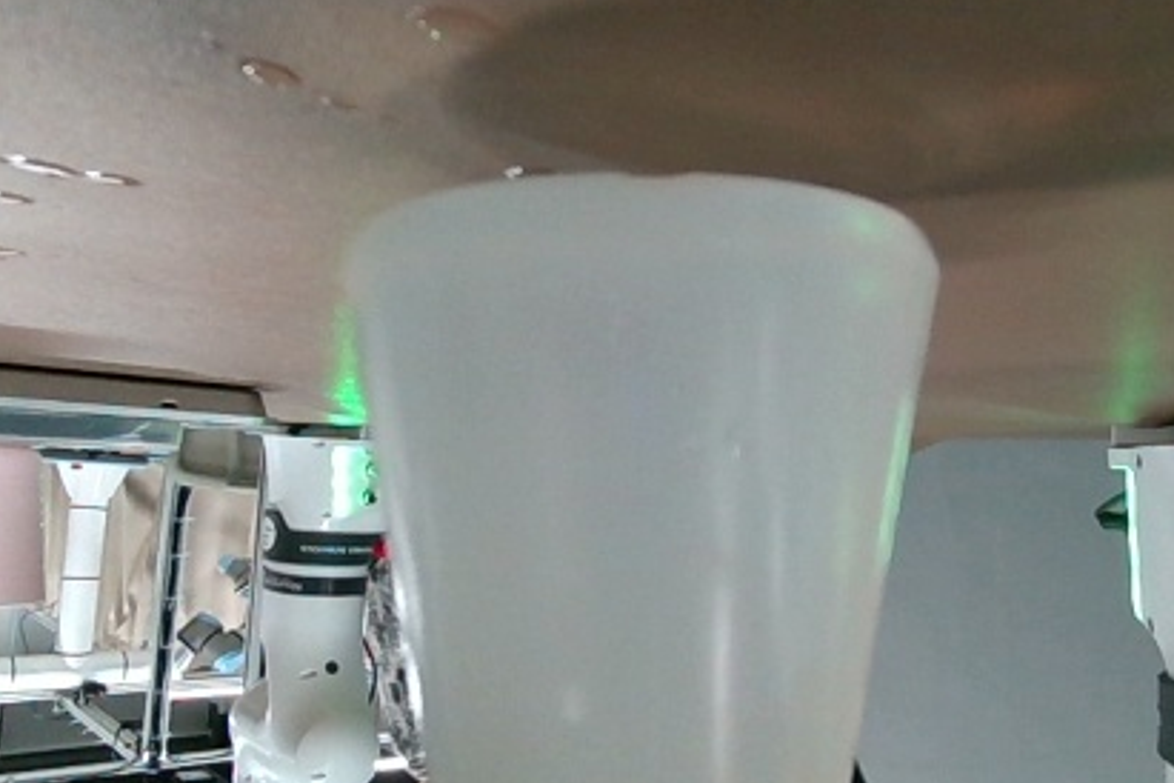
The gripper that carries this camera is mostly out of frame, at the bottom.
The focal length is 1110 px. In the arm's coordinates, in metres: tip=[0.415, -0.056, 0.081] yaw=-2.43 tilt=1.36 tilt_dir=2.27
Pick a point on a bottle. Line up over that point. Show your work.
Bottle: pixel (635, 601)
Where the gripper would land: (697, 216)
Offset right in the image ≈ -0.001 m
Offset up in the image ≈ 0.058 m, ignoring height (the point only appears below the landing spot because of the viewpoint)
Image right, in the arm's axes = (cos(yaw), sin(yaw)) = (cos(-2.43), sin(-2.43)) = (-0.757, -0.653)
Image up, in the arm's axes = (-sin(yaw), cos(yaw)) = (0.653, -0.757)
Move = offset right × image right + offset up × image up = -0.001 × (-0.757, -0.653) + 0.058 × (0.653, -0.757) = (0.039, -0.043) m
Target = tip + move = (0.415, -0.056) + (0.039, -0.043) = (0.454, -0.099) m
Length of the move = √(0.039² + (-0.043)²) = 0.058 m
Already lined up (within 0.02 m)? 0.058 ≥ 0.02, so no
